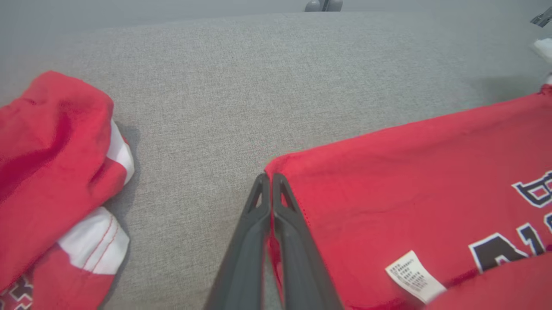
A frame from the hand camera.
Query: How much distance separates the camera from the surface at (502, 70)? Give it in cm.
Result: approximately 28.1 cm
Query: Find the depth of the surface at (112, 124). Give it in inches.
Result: approximately 5.7 in
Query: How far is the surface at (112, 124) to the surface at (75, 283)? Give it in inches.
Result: approximately 3.8 in
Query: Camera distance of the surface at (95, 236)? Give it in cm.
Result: approximately 11.9 cm
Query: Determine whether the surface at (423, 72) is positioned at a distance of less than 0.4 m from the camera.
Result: yes
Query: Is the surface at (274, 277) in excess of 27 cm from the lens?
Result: no
